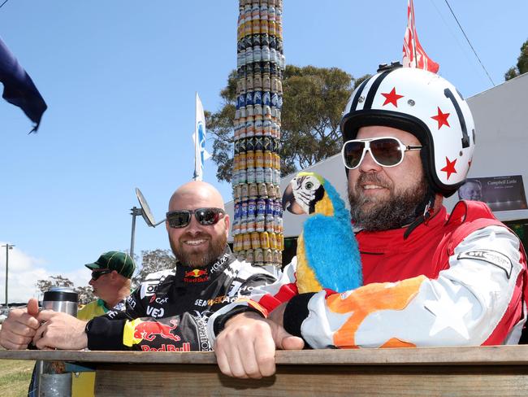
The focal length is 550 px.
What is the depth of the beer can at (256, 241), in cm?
741.0
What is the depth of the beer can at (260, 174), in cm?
755.1
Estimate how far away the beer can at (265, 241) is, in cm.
740.2
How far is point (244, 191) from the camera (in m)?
7.621
